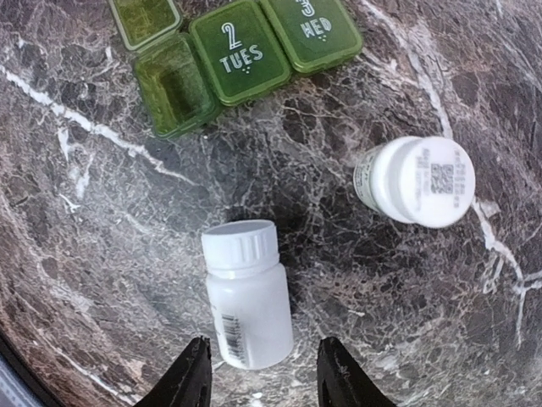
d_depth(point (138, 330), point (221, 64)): 2 inches.
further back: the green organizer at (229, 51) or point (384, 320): Point (384, 320).
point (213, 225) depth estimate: 5 inches.
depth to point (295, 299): 5 inches.
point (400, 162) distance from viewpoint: 3 inches.
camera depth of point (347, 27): 4 inches.
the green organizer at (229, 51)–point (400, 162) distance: 3 inches.
